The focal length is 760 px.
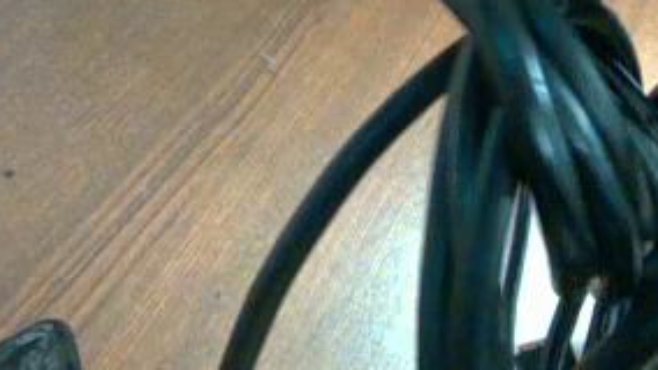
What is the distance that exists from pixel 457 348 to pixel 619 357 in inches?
1.03

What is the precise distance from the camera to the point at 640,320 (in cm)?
9.9

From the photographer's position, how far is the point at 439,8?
60.2 cm

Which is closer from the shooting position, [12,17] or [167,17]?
[12,17]

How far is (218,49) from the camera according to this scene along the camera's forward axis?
0.52 m

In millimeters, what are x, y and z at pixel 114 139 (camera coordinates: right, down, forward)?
(-124, -28, 460)

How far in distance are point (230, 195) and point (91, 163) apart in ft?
0.26

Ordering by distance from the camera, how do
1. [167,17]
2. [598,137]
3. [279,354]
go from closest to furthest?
[598,137] → [279,354] → [167,17]

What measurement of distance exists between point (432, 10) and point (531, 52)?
20.71 inches

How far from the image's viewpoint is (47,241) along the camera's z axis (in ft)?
1.38

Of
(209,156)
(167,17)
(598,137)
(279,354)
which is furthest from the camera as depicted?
(167,17)

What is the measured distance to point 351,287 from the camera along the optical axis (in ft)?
1.50

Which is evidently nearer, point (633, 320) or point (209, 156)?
point (633, 320)

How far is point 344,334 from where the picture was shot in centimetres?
44.2

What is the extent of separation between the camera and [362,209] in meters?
0.49

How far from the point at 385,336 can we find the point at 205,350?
0.10 metres

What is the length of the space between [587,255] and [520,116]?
0.071 feet

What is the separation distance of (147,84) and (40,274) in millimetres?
135

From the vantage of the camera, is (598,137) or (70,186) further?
(70,186)

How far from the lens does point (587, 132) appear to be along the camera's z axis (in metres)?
0.09

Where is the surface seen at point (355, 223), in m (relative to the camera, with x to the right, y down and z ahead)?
(0.018, 0.023, 0.480)

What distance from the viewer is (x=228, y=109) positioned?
1.618 ft

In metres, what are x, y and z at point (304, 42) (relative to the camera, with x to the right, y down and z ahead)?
(-0.016, -0.103, 0.541)
